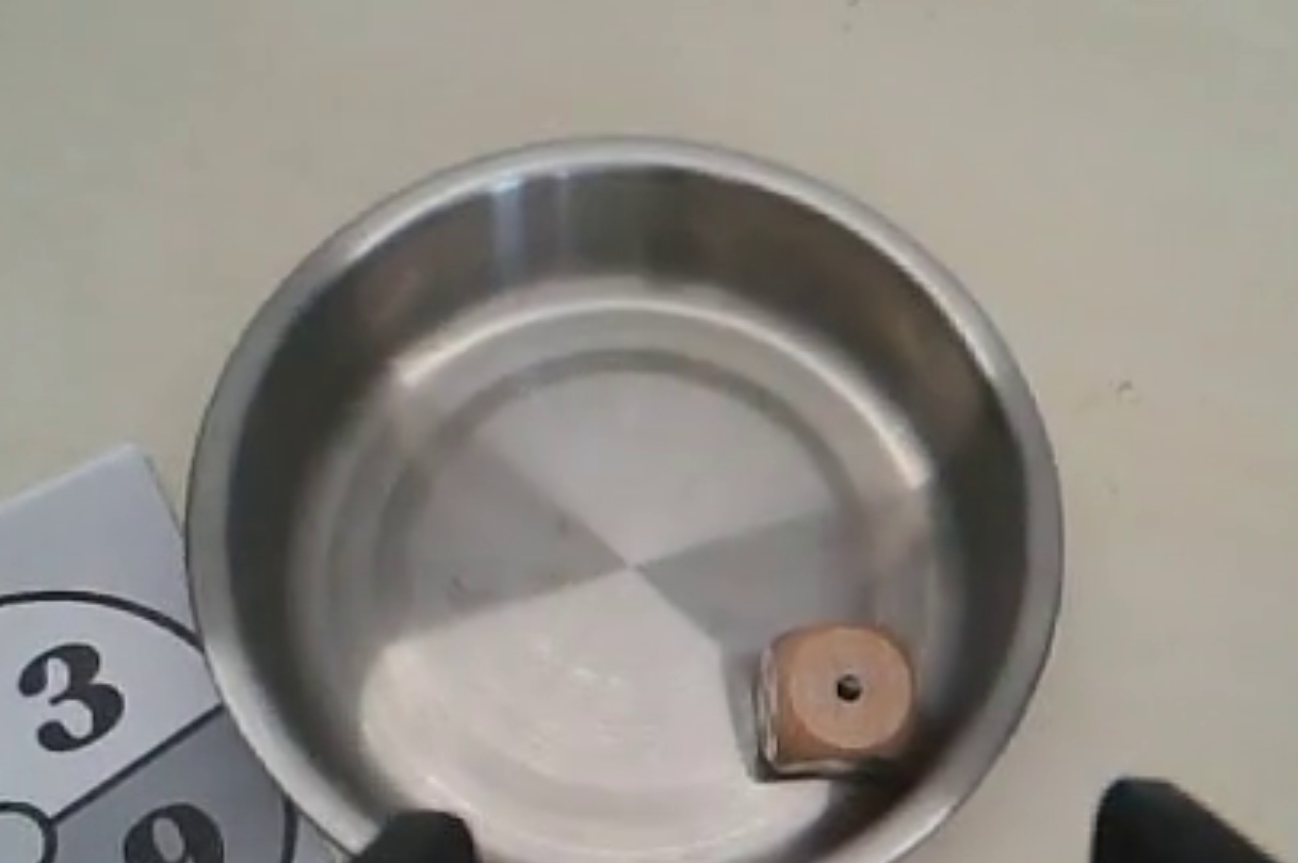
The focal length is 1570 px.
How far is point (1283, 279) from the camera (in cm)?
41.5
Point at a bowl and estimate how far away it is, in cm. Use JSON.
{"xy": [609, 413], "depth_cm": 38.0}
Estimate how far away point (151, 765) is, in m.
0.342
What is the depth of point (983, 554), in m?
0.356
